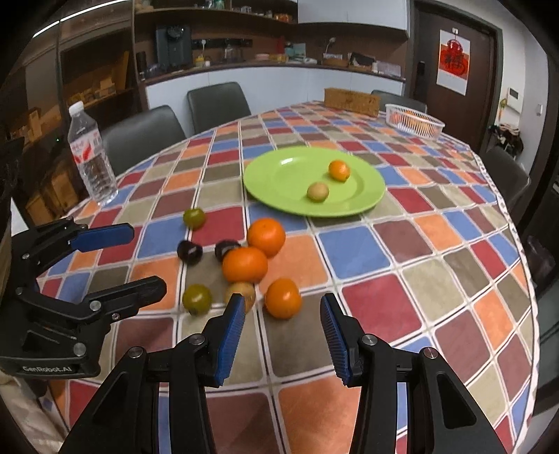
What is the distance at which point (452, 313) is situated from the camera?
0.166m

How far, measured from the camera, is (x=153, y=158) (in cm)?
47.0

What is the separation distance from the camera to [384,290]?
0.193 m

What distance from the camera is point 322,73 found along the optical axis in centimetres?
153.2

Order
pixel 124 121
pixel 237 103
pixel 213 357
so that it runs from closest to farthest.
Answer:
pixel 213 357
pixel 124 121
pixel 237 103

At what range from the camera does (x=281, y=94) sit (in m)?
1.448

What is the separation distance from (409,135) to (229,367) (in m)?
0.829

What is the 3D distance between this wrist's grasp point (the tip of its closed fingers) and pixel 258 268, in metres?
0.059

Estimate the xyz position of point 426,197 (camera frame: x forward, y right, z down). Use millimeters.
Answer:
(314, 253, -76)

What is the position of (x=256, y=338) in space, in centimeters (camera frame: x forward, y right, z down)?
(16.4, -2.2, 8.1)

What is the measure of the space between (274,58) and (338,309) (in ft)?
7.401

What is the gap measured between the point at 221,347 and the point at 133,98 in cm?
131.9

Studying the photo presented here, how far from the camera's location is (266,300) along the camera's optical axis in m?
0.171

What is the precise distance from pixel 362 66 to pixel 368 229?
2046 millimetres

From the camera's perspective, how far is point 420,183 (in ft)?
1.147

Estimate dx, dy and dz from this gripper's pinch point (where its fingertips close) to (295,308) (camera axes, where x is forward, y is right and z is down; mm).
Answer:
(34, 9, 17)

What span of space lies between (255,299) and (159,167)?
407 millimetres

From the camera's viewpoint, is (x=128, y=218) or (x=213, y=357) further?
(x=128, y=218)

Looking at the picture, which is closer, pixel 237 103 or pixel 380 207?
pixel 380 207

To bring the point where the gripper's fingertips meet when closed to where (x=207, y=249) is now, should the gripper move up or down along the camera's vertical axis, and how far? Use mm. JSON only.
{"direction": "up", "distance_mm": 27}

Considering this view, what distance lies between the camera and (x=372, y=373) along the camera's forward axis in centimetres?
5.9

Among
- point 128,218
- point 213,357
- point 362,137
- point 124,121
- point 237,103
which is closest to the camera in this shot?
point 213,357

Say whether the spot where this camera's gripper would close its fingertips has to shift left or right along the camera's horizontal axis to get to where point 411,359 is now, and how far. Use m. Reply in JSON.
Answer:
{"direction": "right", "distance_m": 0.052}

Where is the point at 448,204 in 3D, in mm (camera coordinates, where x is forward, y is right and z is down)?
(303, 300, -66)

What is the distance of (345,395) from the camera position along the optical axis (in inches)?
5.02

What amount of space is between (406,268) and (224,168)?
34.2 cm

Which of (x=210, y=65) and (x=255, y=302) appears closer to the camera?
(x=255, y=302)
